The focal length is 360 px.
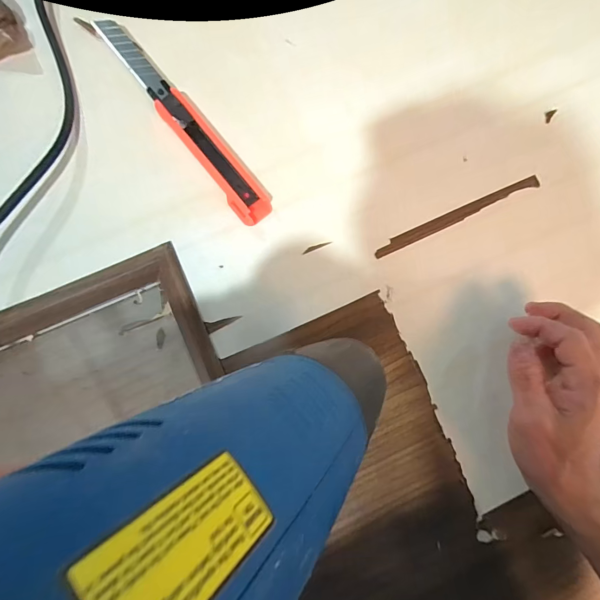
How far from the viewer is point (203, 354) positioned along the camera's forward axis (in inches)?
11.87

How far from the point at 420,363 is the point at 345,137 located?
0.215 meters

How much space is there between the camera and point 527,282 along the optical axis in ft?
1.045

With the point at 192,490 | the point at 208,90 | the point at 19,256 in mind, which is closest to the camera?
the point at 192,490

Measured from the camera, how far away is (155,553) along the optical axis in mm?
65

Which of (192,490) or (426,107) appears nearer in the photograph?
(192,490)

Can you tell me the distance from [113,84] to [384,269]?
0.306m

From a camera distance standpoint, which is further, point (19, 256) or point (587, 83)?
point (587, 83)

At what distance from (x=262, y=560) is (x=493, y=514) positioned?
0.969ft

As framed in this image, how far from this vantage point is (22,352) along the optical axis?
1.108 m

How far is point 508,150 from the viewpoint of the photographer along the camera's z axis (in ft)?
1.123

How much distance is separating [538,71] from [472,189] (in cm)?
14.6

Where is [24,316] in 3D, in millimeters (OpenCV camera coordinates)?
(-236, 14, 308)

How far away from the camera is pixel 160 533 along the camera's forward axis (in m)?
0.068

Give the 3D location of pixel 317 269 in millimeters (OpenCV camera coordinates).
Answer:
(16, -27, 321)

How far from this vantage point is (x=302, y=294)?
318mm

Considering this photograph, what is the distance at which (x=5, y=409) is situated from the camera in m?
1.069

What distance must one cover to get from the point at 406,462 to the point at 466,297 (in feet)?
0.492

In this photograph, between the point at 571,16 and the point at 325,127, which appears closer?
the point at 325,127

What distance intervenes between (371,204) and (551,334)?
0.576ft

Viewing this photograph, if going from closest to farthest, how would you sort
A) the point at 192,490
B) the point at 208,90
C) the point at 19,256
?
1. the point at 192,490
2. the point at 19,256
3. the point at 208,90

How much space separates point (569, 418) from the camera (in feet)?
0.795

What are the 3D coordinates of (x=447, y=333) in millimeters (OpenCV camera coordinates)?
(129, 29, 315)
